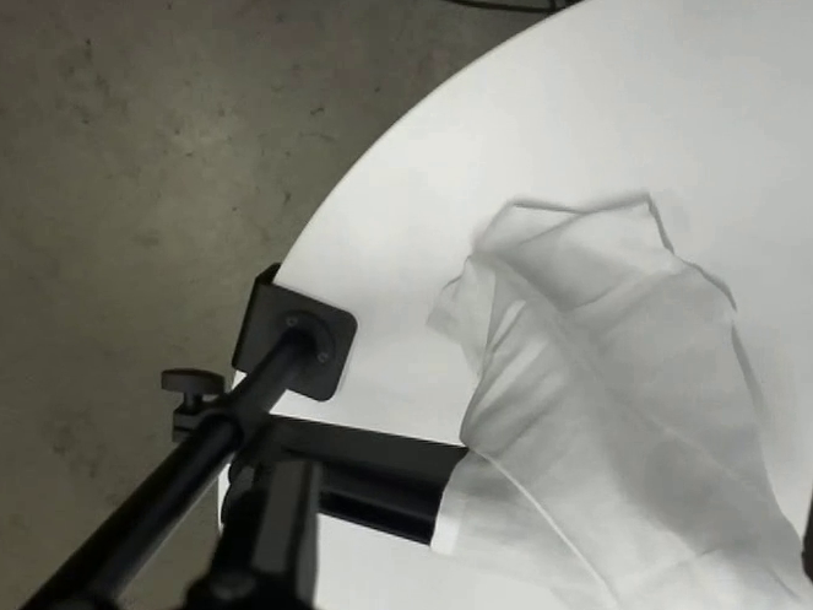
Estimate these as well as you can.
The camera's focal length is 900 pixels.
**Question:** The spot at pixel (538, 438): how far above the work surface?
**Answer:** 21.3 centimeters

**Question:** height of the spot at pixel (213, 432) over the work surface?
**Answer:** 23.0 centimeters

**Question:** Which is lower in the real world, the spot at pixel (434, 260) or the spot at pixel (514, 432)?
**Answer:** the spot at pixel (434, 260)

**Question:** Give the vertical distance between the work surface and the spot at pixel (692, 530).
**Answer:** 24.6 centimeters

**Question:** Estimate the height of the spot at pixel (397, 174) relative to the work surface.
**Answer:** 0.0 centimeters

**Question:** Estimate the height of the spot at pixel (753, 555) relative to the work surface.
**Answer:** 24.7 centimeters

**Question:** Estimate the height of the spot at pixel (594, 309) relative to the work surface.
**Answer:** 2.5 centimeters

